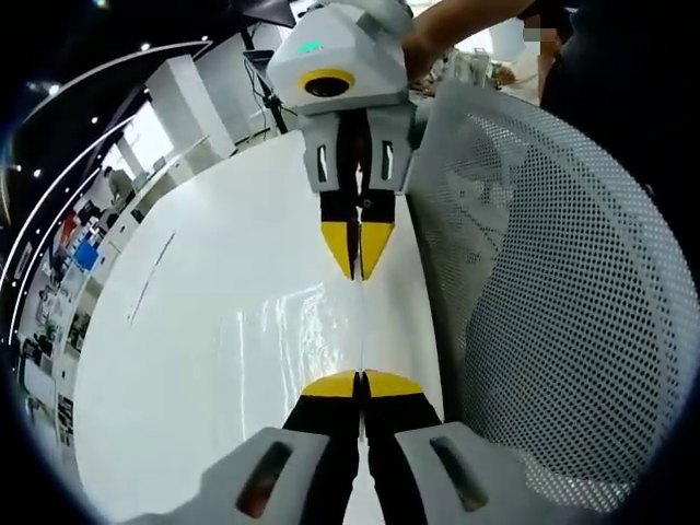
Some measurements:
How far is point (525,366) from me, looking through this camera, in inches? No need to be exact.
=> Around 4 in.
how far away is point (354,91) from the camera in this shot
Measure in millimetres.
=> Around 103 mm.
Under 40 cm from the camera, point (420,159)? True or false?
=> True.
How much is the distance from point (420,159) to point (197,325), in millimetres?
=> Around 374 mm.
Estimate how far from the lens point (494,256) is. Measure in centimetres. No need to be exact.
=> Around 16 cm.
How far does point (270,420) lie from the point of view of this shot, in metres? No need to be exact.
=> Around 0.17 m.
